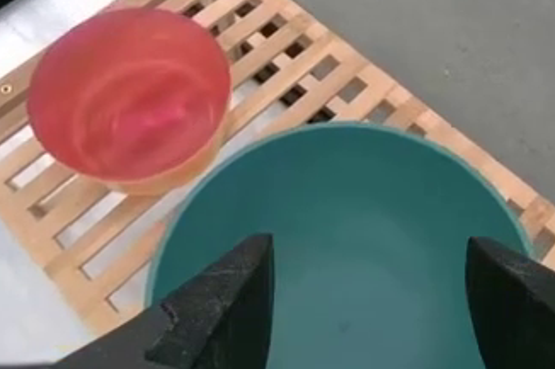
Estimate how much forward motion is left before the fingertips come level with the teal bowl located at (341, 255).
Around 14.0 cm to go.

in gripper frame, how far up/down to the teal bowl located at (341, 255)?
Shift 8.2 cm down.

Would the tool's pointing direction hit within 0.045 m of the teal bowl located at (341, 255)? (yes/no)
No

